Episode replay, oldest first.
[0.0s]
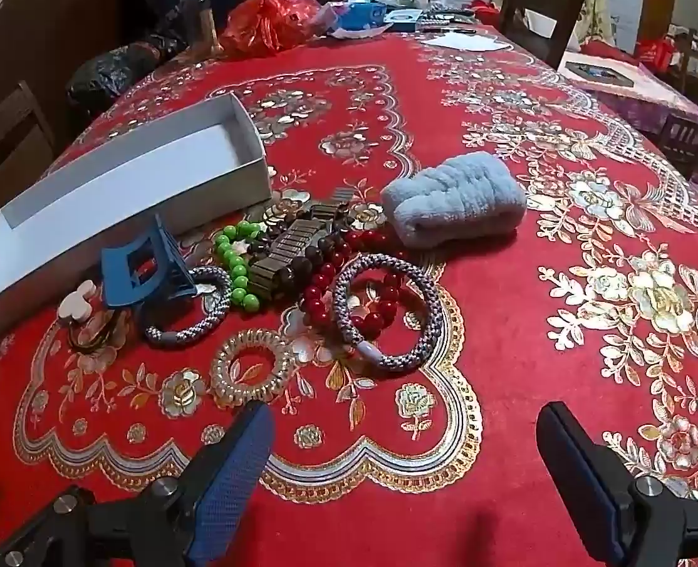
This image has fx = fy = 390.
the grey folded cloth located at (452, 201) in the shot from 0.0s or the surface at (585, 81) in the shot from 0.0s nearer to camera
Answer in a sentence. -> Between the grey folded cloth located at (452, 201) in the shot from 0.0s and the surface at (585, 81) in the shot from 0.0s, the one closer to the camera is the grey folded cloth located at (452, 201) in the shot from 0.0s.
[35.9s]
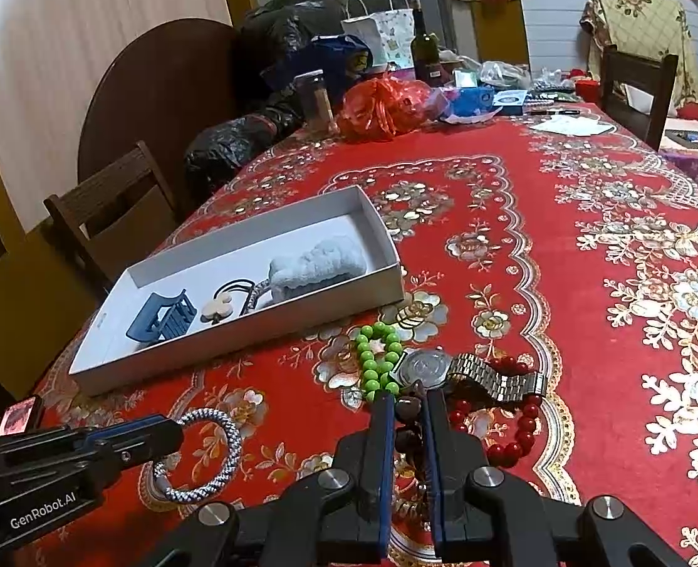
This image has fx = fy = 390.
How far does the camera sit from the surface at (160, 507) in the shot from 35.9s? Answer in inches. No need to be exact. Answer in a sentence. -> The depth at the surface at (160, 507) in the shot from 35.9s is 8 inches.
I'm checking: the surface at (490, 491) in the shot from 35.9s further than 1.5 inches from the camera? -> yes
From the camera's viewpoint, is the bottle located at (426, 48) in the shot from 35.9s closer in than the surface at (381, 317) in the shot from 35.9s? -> no
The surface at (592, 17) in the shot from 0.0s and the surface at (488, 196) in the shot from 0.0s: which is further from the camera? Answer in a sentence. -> Of the pair the surface at (592, 17) in the shot from 0.0s and the surface at (488, 196) in the shot from 0.0s, the one farther out is the surface at (592, 17) in the shot from 0.0s.
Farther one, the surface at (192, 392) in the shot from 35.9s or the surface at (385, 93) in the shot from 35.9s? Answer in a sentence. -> Of the surface at (192, 392) in the shot from 35.9s and the surface at (385, 93) in the shot from 35.9s, the one with the larger depth is the surface at (385, 93) in the shot from 35.9s.
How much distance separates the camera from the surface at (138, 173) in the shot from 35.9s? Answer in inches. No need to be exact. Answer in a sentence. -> The range from the camera to the surface at (138, 173) in the shot from 35.9s is 38 inches.
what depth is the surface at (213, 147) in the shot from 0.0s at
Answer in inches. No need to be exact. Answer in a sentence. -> The surface at (213, 147) in the shot from 0.0s sits 14 inches from the camera.
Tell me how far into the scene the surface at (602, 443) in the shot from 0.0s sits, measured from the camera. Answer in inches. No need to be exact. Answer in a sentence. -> The surface at (602, 443) in the shot from 0.0s appears at a camera distance of 5 inches.
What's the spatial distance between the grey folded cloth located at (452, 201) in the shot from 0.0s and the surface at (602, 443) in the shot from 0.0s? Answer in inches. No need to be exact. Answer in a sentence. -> The distance separating the grey folded cloth located at (452, 201) in the shot from 0.0s and the surface at (602, 443) in the shot from 0.0s is roughly 6 inches.
